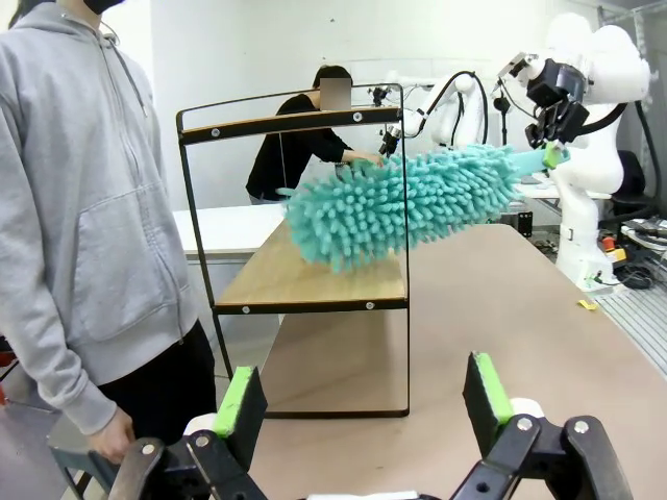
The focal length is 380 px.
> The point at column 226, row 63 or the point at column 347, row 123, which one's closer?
the point at column 347, row 123
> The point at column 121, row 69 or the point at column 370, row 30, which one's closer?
the point at column 121, row 69
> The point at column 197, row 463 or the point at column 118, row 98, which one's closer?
the point at column 197, row 463
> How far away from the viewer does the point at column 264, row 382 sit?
49.5 cm
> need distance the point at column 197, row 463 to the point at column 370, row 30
381.6 cm
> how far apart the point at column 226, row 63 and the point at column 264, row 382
305.8 cm
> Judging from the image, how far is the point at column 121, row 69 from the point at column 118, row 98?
6.1 cm
